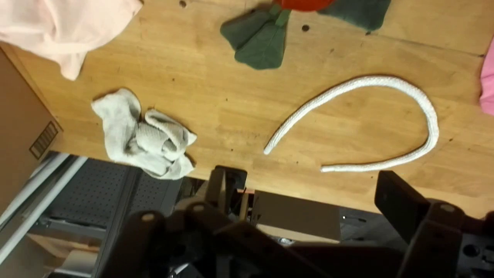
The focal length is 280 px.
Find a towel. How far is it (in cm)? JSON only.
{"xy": [146, 144], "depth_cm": 52.0}
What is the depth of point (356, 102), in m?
0.444
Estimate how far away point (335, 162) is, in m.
0.572
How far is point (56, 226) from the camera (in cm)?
111.5
